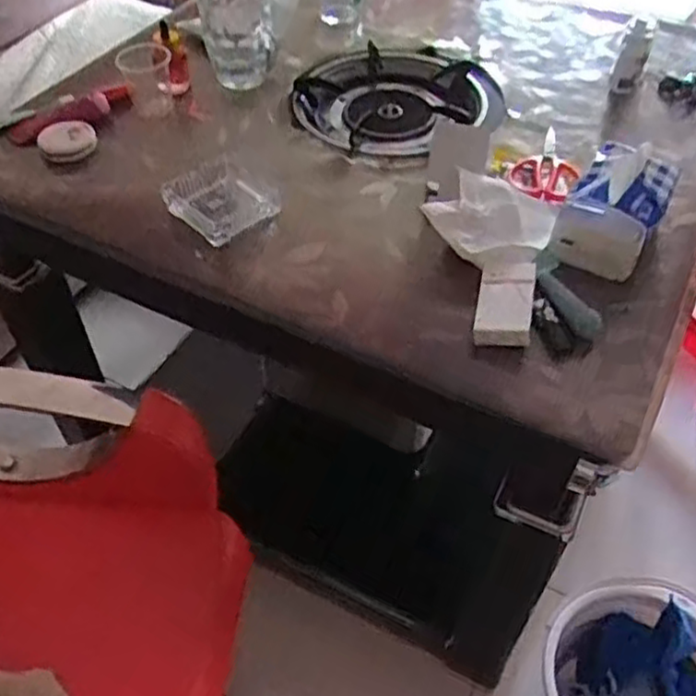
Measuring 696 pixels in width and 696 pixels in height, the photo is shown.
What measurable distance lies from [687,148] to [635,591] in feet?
2.062

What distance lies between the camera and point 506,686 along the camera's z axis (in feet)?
4.346

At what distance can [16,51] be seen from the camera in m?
1.703

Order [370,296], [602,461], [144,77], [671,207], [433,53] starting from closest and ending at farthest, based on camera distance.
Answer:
1. [602,461]
2. [370,296]
3. [671,207]
4. [144,77]
5. [433,53]

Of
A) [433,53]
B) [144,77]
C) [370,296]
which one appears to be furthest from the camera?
[433,53]

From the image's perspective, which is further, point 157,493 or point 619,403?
point 157,493

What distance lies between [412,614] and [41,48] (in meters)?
1.517

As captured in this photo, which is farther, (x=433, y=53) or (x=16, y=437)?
(x=433, y=53)

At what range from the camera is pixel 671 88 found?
101.1 cm

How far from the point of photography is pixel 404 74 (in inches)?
41.99

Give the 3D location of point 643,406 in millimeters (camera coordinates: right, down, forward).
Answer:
(278, 55, 673)

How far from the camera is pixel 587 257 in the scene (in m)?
0.768

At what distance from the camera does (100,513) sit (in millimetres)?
883

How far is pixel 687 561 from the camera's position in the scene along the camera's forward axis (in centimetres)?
154.7

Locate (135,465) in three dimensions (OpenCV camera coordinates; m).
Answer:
(-0.242, 0.135, 0.818)

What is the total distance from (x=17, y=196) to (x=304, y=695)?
0.863 m

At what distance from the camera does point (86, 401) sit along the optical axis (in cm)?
82.8

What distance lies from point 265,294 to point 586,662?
764 millimetres

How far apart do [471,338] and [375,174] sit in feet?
1.006

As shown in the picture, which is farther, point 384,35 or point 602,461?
point 384,35

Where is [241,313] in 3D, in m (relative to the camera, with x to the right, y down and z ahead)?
(-0.111, -0.036, 0.748)

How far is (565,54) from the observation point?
3.427 ft

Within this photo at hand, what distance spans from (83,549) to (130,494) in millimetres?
99
